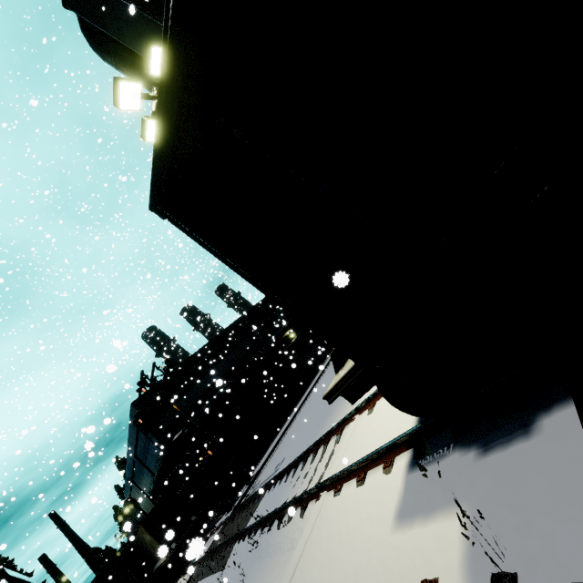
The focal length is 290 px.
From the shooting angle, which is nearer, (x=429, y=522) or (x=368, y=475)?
(x=429, y=522)

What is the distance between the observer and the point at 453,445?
3.39m

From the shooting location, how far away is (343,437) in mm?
7684

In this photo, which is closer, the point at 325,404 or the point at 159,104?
the point at 159,104

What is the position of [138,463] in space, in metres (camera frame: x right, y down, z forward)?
(-15.81, 17.79, 30.20)

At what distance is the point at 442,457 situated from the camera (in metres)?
3.44

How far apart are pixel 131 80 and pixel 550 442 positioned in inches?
413

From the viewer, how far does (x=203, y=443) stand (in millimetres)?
23656

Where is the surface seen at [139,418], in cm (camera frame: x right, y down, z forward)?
(-964, 808, 1853)

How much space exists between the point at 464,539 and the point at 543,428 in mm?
1156

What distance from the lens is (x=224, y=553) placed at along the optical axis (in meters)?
12.1

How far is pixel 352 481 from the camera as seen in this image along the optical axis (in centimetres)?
521

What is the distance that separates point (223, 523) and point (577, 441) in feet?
68.2

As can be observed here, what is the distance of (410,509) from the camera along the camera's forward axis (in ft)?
10.9

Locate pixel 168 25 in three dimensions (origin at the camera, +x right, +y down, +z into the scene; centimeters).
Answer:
(-116, -250, 275)

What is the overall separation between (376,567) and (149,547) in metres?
26.4

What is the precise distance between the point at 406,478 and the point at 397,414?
5.73 feet

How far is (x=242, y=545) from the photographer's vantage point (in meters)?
10.2

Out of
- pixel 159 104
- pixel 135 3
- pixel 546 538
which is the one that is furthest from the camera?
pixel 135 3

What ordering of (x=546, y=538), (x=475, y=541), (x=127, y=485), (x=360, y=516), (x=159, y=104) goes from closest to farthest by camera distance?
(x=546, y=538) < (x=475, y=541) < (x=159, y=104) < (x=360, y=516) < (x=127, y=485)

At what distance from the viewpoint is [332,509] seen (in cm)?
521

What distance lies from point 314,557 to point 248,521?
32.0ft

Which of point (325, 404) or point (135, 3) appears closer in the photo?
point (135, 3)
